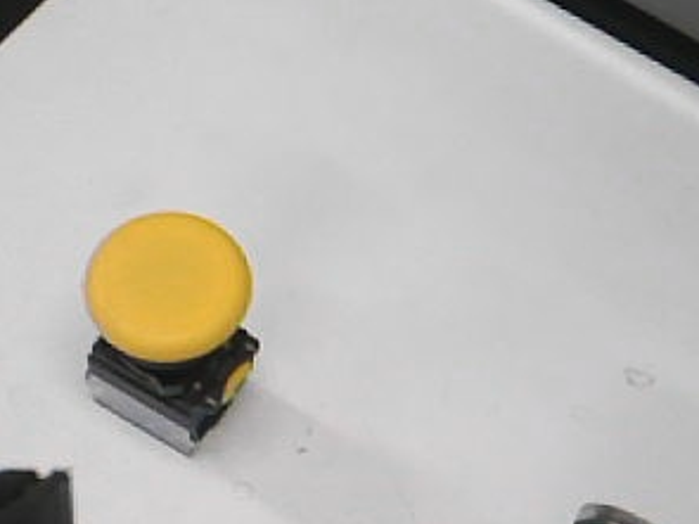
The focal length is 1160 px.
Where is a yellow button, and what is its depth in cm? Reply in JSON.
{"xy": [169, 276], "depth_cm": 26.9}
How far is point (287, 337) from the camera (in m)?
0.349
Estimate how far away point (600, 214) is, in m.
0.388
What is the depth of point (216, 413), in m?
0.318
